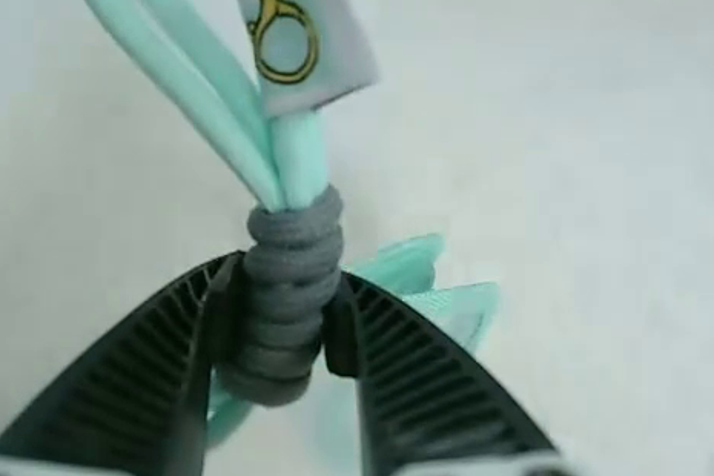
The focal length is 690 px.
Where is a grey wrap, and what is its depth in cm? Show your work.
Pixel: (281, 289)
Endpoints: (266, 406), (301, 211)
Size in the image = √((301 - 266)² + (406 - 211)²) = 198 px
Actual size ≈ 3.7 cm
Distance from the camera = focal length · actual size / size in the image = 690 · 3.7 / 198 = 12.9 cm
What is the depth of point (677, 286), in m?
0.324
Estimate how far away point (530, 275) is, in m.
0.323
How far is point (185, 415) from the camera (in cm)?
9.0
